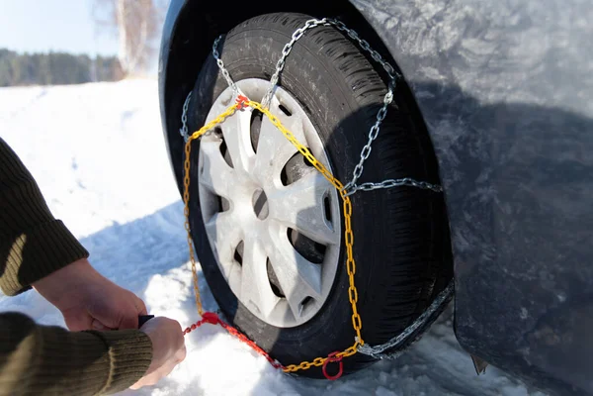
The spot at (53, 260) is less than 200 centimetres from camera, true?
yes
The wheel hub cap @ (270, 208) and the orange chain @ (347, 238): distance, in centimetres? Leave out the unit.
19
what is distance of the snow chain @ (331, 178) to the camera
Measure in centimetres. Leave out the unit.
108
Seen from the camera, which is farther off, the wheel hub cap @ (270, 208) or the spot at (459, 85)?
wheel hub cap @ (270, 208)
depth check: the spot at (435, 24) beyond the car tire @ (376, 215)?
no
